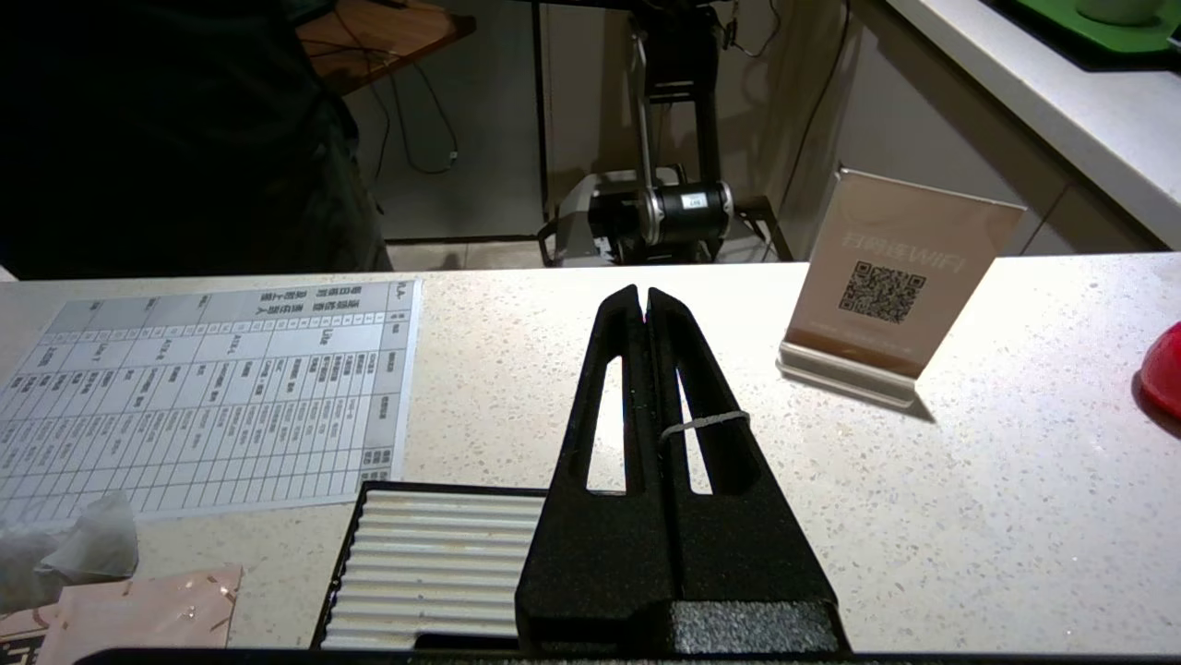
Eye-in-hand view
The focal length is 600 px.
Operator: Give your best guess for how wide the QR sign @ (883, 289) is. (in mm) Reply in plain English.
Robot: The QR sign @ (883, 289) has a width of 44 millimeters.
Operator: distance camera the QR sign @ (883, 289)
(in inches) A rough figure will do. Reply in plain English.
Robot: The distance from the camera to the QR sign @ (883, 289) is 16 inches.
